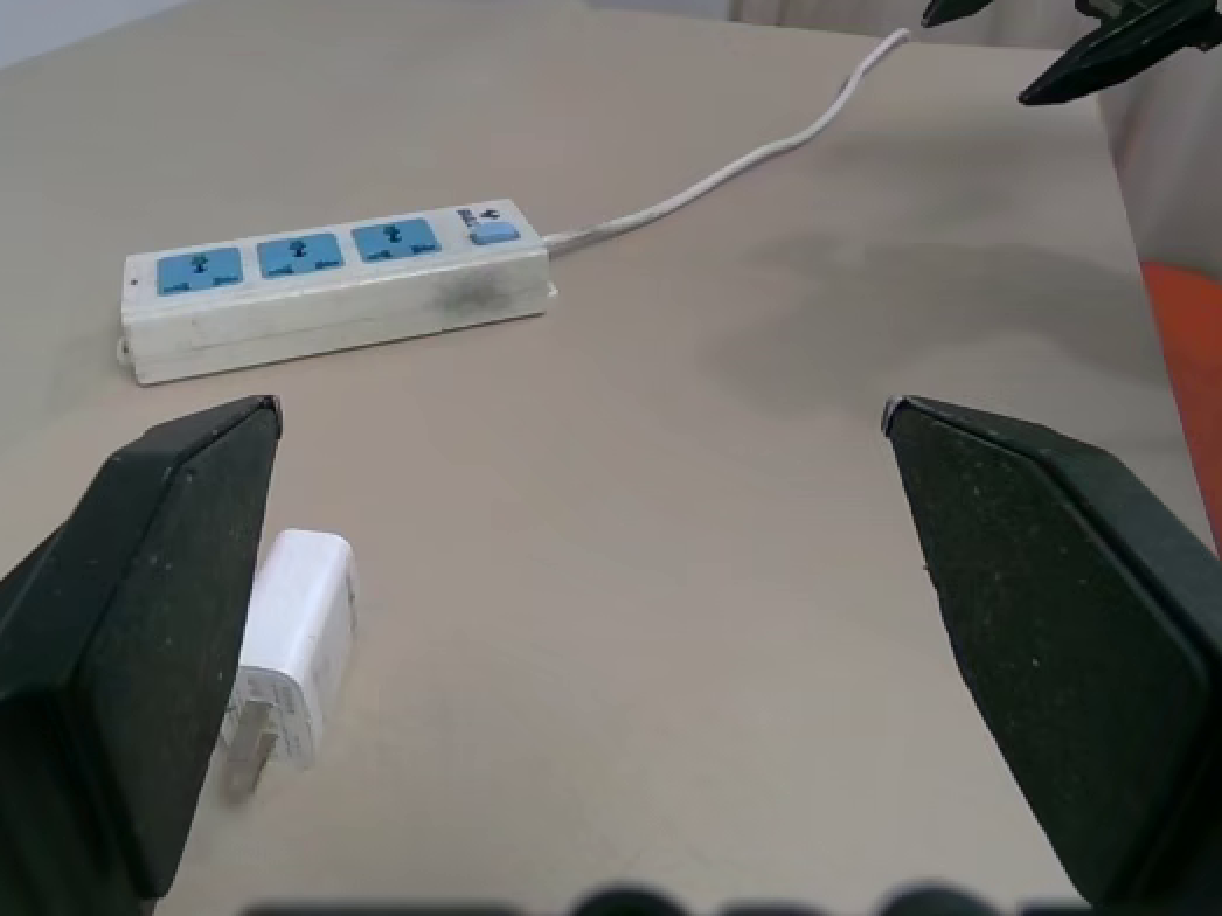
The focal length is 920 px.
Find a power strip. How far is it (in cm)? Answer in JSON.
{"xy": [244, 302], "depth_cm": 36.5}
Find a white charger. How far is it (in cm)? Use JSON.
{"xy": [300, 618], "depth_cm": 23.2}
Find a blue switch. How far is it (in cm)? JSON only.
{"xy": [487, 232], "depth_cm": 40.2}
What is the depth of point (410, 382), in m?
0.375
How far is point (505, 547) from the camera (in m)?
0.298
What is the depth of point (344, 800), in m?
0.229
